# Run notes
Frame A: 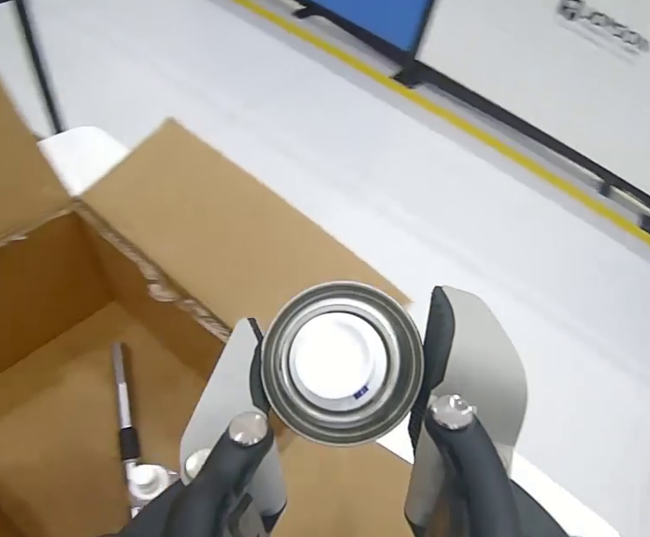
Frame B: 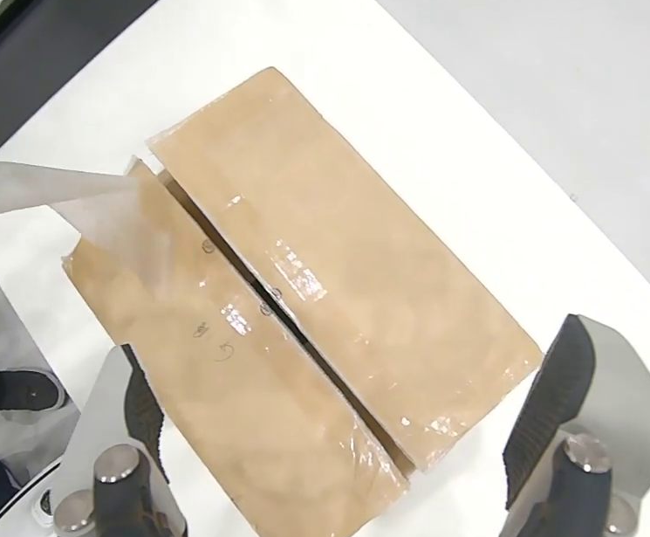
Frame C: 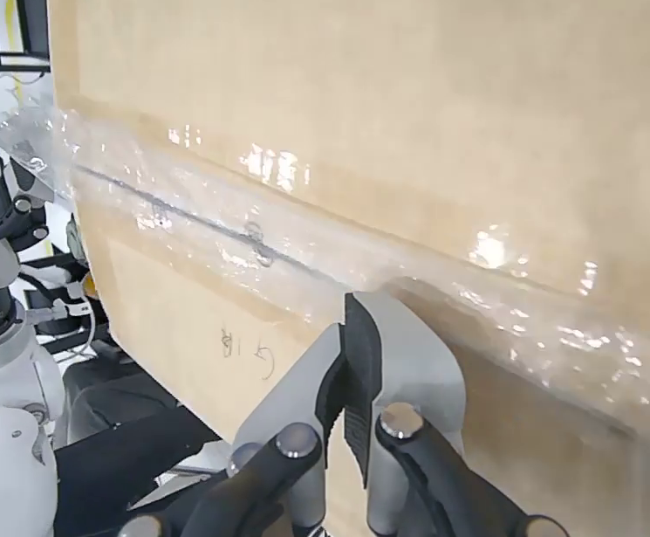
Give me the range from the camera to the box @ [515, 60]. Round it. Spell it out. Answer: Eight centimetres
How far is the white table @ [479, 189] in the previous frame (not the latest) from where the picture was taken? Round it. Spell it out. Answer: Forty-six centimetres
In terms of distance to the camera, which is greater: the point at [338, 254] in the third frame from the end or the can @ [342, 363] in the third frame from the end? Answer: The point at [338, 254] in the third frame from the end
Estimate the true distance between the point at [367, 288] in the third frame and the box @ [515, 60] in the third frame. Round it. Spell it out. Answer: Seven centimetres
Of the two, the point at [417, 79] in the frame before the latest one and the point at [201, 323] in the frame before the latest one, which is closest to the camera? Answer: The point at [201, 323] in the frame before the latest one
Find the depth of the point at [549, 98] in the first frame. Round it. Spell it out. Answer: One hundred ninety-eight centimetres
